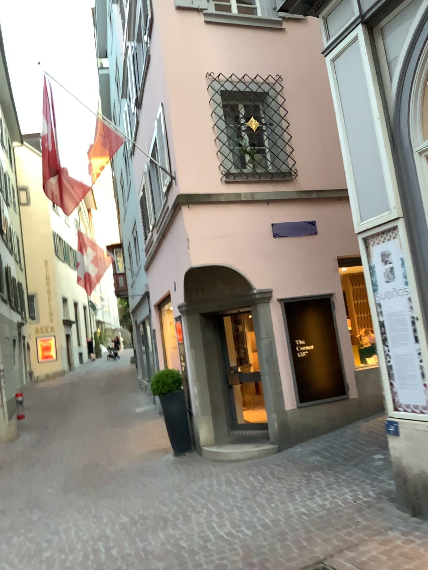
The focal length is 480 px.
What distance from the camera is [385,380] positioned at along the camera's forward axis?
13.3 ft

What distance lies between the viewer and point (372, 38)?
4.01 metres

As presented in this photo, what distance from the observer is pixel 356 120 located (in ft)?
13.6

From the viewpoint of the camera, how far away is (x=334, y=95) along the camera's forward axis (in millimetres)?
4406

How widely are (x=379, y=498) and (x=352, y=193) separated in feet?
8.74

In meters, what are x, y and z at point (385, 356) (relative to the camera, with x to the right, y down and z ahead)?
(1.44, 0.65, 4.00)

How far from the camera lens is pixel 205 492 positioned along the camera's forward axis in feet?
16.3

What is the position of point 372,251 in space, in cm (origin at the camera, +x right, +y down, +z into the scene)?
(136, -23, 409)

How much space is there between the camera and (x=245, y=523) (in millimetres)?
4043

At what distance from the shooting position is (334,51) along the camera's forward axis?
434 cm

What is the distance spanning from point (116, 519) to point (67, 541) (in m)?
0.49

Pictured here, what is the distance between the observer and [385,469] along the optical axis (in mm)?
4746

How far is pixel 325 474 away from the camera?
16.2ft

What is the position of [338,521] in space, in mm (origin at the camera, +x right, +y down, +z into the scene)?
(1008, 1942, 3832)
